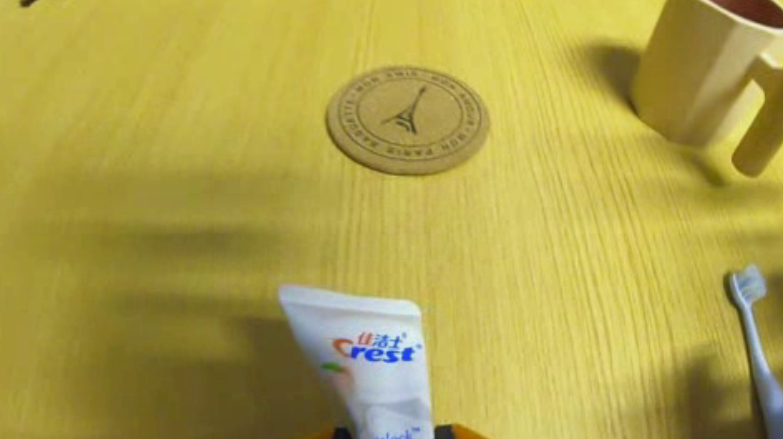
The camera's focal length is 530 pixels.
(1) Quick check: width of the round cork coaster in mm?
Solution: 93
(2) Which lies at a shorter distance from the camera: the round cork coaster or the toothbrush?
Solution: toothbrush
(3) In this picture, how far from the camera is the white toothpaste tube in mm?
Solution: 138
